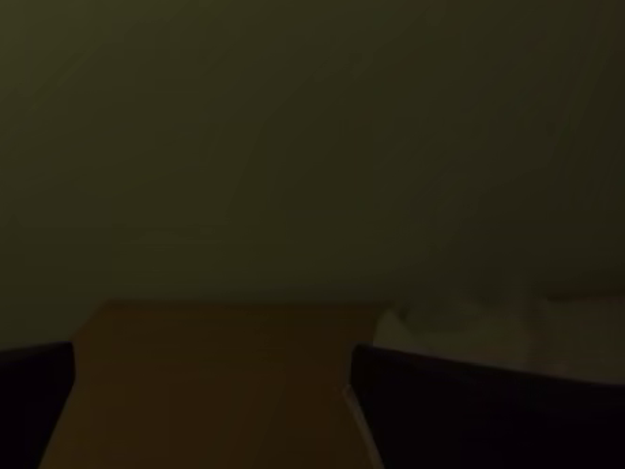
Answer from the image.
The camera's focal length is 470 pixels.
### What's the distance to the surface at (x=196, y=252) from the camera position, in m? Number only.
0.571

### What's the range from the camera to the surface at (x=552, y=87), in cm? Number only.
55.5

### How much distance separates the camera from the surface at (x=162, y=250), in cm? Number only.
56.6

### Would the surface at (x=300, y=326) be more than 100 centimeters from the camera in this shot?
nope

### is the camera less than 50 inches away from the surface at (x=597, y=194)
yep

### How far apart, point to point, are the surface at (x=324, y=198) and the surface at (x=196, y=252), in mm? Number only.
171

